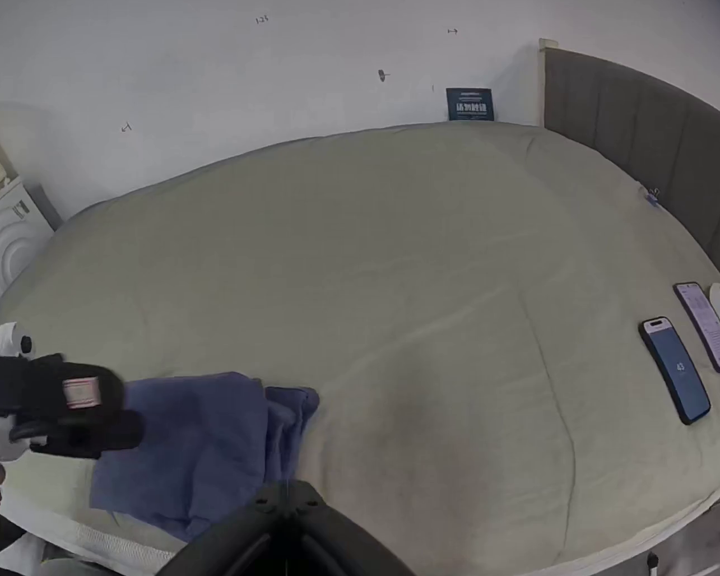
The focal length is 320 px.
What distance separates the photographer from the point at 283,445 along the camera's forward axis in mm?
250

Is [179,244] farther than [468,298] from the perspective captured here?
Yes

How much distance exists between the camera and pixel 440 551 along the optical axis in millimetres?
193

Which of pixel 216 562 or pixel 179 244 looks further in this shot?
pixel 179 244

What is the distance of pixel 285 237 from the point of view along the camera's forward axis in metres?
0.535

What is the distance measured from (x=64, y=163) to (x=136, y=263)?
3.519 feet

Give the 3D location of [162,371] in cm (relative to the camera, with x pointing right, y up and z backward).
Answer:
(-25.1, -10.2, -34.2)

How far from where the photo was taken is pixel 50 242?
0.874 m

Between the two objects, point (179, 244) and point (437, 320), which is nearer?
point (437, 320)

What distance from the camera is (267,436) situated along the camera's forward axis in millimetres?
244

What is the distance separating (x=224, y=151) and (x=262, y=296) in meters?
0.927

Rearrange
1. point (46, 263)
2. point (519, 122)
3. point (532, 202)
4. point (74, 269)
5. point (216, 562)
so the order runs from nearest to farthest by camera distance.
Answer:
point (216, 562) → point (532, 202) → point (74, 269) → point (46, 263) → point (519, 122)

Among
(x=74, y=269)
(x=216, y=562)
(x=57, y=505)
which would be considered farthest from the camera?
(x=74, y=269)

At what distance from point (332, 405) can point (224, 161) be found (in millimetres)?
1035

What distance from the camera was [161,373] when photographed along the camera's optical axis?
0.340m

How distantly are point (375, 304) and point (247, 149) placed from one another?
983mm

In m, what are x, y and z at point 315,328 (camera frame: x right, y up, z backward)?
(-0.053, -0.047, -0.374)

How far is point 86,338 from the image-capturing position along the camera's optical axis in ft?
1.342

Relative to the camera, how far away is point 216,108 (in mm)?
973

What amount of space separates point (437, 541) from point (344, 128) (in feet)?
3.869

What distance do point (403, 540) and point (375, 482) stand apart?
58mm

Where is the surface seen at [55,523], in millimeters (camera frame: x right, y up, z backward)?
(-360, -276, -180)

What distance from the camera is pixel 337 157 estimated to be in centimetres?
82.9
